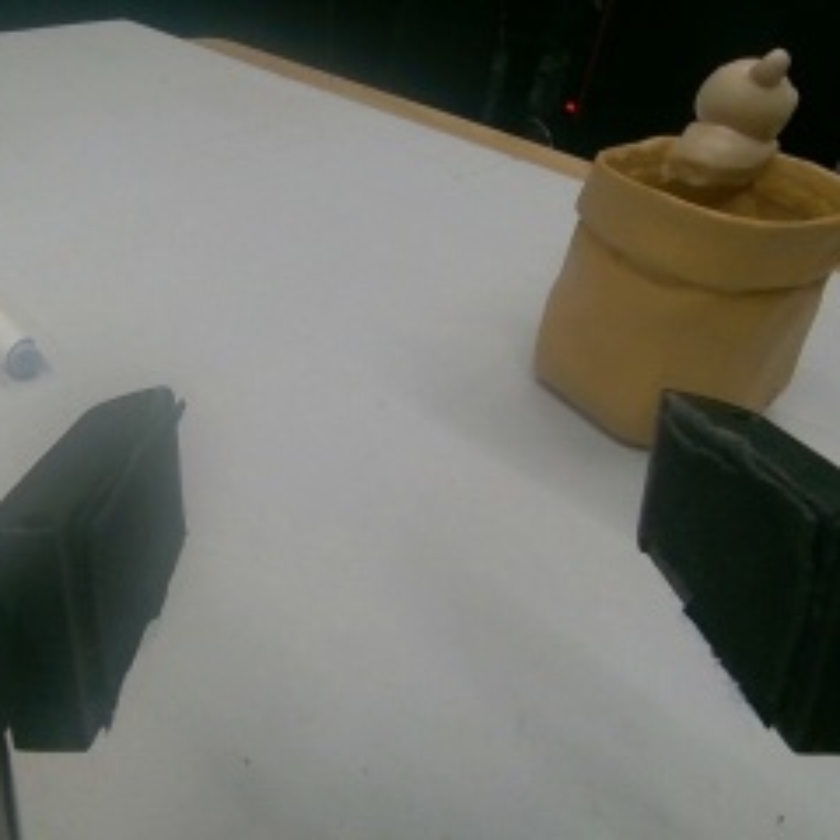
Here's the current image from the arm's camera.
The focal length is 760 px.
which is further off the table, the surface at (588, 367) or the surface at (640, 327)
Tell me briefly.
It's the surface at (640, 327).
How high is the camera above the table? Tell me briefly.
It's 14.4 cm up.
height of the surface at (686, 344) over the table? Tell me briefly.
Its height is 4.0 cm.
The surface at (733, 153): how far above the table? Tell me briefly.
Its height is 8.0 cm.
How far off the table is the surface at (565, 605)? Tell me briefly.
It's 0.0 cm up.
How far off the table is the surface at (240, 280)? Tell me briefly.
Its height is 0.0 cm.
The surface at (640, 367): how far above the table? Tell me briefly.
Its height is 2.9 cm.
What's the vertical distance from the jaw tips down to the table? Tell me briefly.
I'd estimate 7.1 cm.
